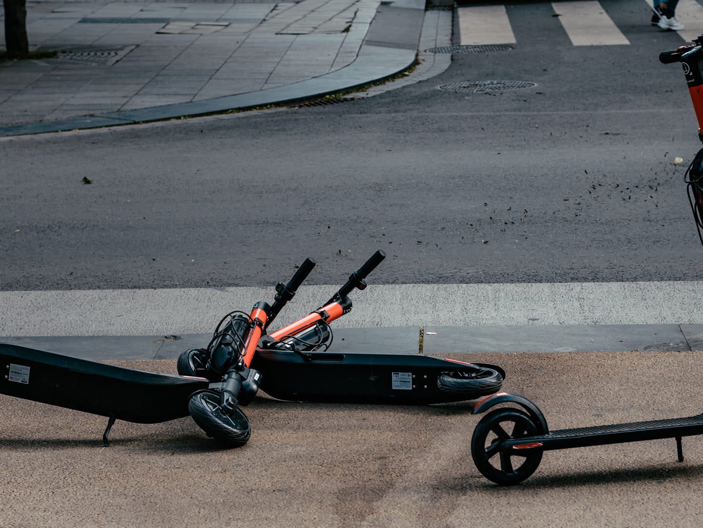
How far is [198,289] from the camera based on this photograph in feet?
21.0

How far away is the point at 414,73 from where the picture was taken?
14.1 m

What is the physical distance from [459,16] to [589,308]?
14276 mm

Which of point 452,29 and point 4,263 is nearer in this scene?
point 4,263

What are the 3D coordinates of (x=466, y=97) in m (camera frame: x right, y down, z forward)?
(1.37, -1.98, 12.31)

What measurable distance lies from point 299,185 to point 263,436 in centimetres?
469

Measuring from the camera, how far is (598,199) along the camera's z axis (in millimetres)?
8071

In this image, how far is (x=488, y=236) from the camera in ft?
24.0

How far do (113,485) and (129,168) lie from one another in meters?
6.02

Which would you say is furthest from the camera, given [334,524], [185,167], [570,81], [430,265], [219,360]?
[570,81]

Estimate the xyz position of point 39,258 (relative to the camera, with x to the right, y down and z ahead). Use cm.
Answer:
(-213, -3, 720)

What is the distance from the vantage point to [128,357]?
530 centimetres

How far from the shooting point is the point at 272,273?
667cm

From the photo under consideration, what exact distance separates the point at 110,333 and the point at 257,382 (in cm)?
173

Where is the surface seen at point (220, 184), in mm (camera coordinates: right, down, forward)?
(-1115, -676, 8917)

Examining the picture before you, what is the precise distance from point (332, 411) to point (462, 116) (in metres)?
7.21

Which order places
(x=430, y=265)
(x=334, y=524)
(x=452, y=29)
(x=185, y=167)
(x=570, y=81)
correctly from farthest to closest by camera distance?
1. (x=452, y=29)
2. (x=570, y=81)
3. (x=185, y=167)
4. (x=430, y=265)
5. (x=334, y=524)

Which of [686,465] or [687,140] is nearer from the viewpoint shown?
[686,465]

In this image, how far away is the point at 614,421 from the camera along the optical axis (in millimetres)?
4275

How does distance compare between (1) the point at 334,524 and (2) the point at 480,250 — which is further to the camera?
(2) the point at 480,250

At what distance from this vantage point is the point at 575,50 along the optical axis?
593 inches

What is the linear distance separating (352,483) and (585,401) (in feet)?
4.07

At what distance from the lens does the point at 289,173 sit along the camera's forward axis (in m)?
9.19
